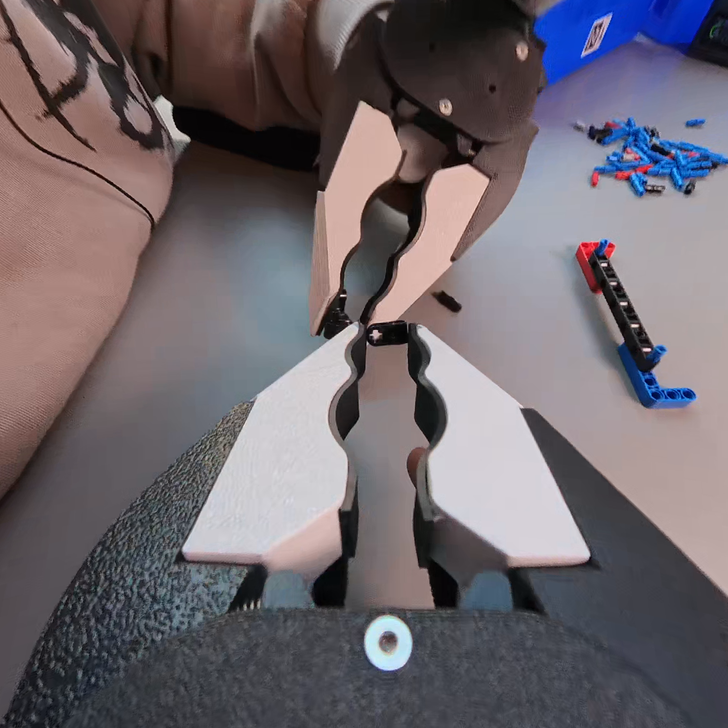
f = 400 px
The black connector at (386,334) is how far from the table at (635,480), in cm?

~13.2 cm

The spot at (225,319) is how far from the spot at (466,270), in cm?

~15.0 cm

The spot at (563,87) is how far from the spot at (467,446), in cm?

~48.1 cm

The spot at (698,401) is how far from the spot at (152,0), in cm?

~41.4 cm

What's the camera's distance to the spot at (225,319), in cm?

~23.5 cm

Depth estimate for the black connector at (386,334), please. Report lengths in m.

~0.145 m

